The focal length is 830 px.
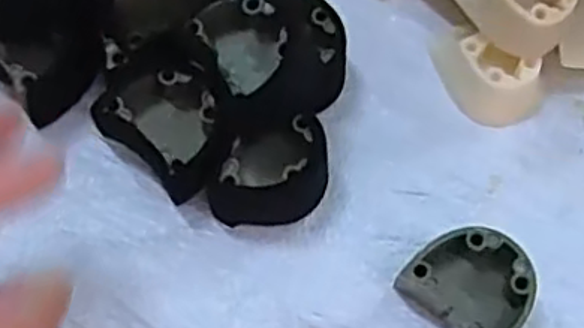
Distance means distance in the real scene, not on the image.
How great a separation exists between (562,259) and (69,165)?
200 mm

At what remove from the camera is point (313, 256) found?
326 millimetres

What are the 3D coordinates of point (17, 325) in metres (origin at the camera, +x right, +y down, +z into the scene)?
(-0.069, 0.041, 0.207)

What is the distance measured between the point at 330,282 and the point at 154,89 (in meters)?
0.10

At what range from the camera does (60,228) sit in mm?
320

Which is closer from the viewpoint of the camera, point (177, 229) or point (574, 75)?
point (177, 229)

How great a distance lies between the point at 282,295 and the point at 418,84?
11.0cm

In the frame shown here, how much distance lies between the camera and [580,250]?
331mm

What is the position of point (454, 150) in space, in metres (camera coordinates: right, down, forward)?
(0.068, -0.005, 0.346)

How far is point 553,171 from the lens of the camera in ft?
1.13

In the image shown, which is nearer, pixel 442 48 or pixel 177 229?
pixel 177 229

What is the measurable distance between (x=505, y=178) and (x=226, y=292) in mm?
124

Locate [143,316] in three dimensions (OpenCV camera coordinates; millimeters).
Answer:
(-56, 58, 312)

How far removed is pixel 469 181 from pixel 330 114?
2.53 inches

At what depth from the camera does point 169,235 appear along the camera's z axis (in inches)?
12.87

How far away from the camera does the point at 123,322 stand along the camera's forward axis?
310mm

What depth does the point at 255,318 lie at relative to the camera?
31.4 centimetres

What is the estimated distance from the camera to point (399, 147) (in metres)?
0.34

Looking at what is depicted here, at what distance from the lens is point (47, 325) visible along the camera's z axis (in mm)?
214

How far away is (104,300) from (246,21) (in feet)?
0.39
